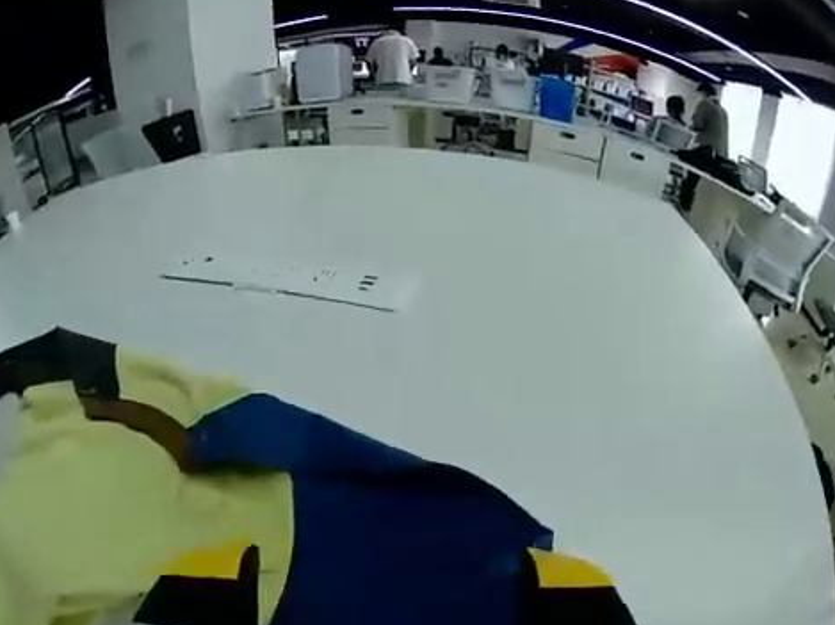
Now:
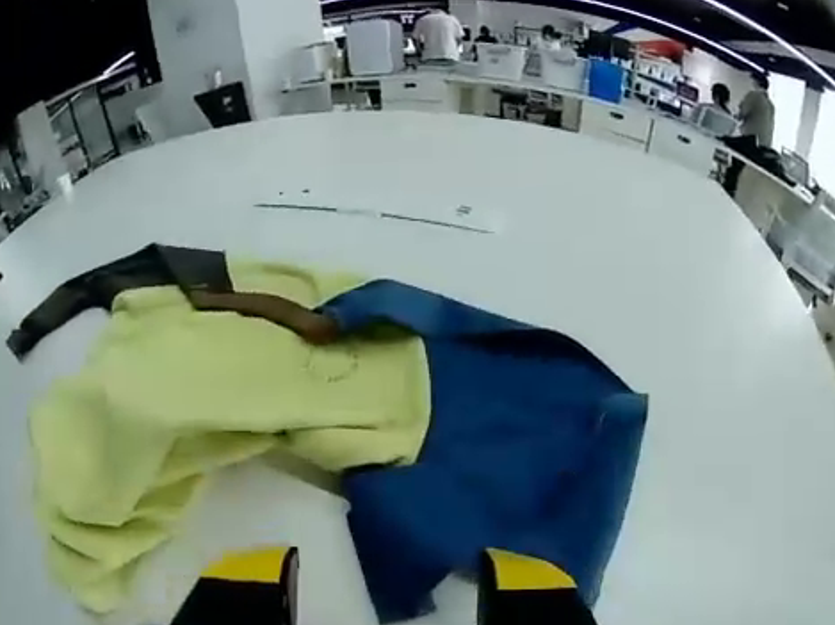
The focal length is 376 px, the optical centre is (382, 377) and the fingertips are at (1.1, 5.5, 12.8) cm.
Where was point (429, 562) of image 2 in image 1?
out of view
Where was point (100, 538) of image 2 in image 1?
out of view
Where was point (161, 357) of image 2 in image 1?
[52, 479]
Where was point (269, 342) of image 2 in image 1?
[147, 465]
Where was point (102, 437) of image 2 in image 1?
[5, 576]
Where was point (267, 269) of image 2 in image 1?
[151, 373]
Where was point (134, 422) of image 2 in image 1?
[24, 574]
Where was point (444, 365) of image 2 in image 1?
[311, 508]
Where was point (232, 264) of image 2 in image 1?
[120, 364]
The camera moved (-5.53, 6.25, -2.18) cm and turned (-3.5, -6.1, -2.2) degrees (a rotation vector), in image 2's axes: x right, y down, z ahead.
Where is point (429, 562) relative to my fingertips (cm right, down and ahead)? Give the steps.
Match in image 1: out of view, so can't triangulate
Estimated depth ≈ 13.3 cm
Right of the camera ≈ 1.8 cm
Down from the camera ≈ 7.2 cm
From the fingertips = (right, down, depth) - fingertips = (1.8, 7.2, 13.3) - (1.1, 5.5, 12.8) = (0.7, 1.7, 0.5) cm
Would the fingertips close on that exact spot? maybe
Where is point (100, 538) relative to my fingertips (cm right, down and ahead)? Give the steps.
Match in image 1: out of view, so can't triangulate
Estimated depth ≈ 14.0 cm
Right of the camera ≈ -14.5 cm
Down from the camera ≈ 8.3 cm
From the fingertips = (right, down, depth) - fingertips = (-14.5, 8.3, 14.0) - (1.1, 5.5, 12.8) = (-15.6, 2.8, 1.2) cm
Would the fingertips close on that exact spot? no
